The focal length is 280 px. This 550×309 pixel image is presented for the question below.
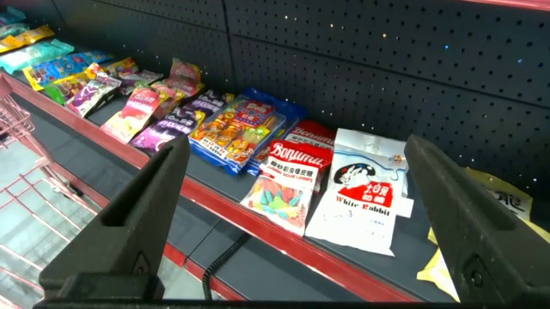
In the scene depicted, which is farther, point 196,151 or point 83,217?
point 83,217

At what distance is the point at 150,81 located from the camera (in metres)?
0.843

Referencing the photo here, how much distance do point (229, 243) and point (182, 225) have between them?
0.181 m

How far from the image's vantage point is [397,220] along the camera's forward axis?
0.487 m

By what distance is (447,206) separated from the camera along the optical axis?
9.4cm

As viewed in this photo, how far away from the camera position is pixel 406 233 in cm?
47.0

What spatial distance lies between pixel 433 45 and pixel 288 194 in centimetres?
34.6

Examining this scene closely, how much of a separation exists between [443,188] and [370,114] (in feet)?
1.759

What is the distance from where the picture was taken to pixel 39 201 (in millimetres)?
1164

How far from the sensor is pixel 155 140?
0.636m

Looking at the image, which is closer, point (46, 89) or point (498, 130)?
point (498, 130)

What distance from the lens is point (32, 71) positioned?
0.827 m

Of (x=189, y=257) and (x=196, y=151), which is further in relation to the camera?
(x=189, y=257)

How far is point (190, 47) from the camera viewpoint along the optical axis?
77.1cm

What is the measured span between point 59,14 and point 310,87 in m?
1.033

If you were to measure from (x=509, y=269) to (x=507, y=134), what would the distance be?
21.40 inches

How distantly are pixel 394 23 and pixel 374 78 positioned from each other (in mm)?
106

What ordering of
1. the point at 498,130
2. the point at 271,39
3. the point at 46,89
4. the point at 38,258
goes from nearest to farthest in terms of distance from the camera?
the point at 498,130
the point at 271,39
the point at 46,89
the point at 38,258

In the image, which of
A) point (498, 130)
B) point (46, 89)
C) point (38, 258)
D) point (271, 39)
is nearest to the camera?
point (498, 130)

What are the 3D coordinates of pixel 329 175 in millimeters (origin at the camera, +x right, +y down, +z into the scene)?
(100, 36, 521)

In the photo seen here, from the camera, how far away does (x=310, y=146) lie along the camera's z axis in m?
0.565

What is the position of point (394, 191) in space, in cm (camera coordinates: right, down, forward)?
(20.2, 6.1, 48.1)

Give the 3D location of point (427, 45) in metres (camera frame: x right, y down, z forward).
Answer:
(0.251, -0.182, 0.464)
